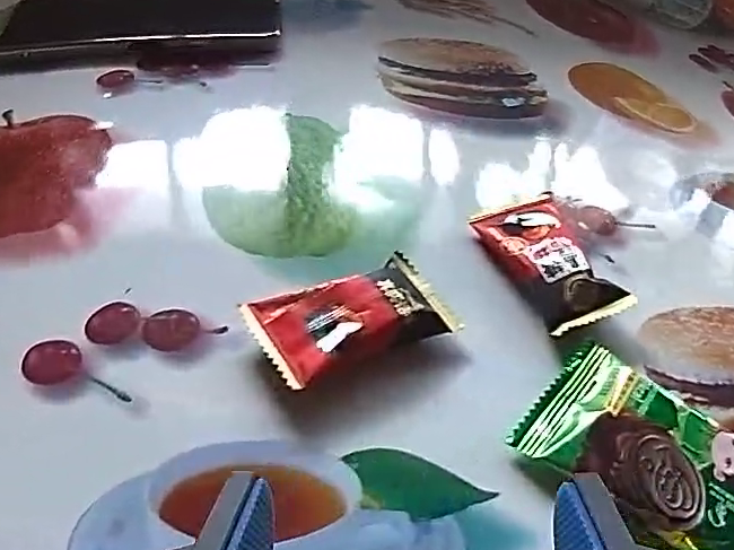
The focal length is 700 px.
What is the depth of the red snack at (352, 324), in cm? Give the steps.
Actual span ~ 2.8 cm
Edges: (336, 280), (366, 359)
Span in pixels = sqrt((366 - 336)**2 + (359 - 280)**2) = 85 px
Distance = focal length * actual span / span in pixels = 700 * 2.8 / 85 = 23.1 cm
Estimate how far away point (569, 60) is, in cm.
39.5
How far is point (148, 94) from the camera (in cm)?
30.2
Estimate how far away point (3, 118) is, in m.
0.277
